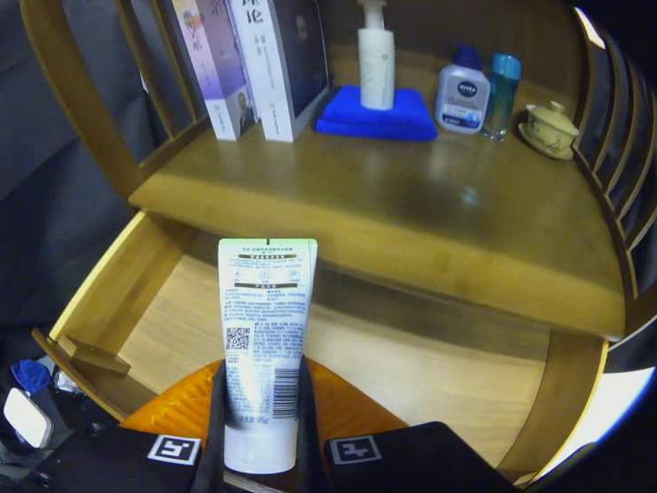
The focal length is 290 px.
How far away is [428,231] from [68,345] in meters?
0.337

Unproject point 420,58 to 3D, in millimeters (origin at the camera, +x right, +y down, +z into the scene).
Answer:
(151, -301, 319)

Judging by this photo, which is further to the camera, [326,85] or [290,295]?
[326,85]

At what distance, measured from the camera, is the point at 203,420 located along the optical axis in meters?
0.076

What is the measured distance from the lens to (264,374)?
0.118 m

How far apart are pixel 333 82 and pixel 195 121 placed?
0.223 m

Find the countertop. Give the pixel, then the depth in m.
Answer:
[387,208], 0.235 m

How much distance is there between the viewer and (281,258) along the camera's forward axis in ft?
0.399

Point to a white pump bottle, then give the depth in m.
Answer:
[376, 57], 0.275 m

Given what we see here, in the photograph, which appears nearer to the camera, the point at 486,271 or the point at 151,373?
the point at 486,271

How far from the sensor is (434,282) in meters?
0.190

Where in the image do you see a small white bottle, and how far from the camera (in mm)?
(462, 93), 263 mm

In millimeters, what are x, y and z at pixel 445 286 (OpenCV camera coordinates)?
(81, 30, 187)

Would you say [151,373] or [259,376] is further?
[151,373]

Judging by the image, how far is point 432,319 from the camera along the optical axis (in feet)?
0.935

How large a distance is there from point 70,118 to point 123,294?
21.9 centimetres

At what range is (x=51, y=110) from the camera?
0.398m

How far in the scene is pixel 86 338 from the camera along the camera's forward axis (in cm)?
20.9

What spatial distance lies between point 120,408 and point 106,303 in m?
0.144

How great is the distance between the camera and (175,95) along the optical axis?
0.281m

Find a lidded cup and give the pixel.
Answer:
[551, 128]

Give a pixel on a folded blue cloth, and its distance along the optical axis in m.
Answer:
(376, 121), 0.294 m

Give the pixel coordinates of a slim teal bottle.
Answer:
[503,93]
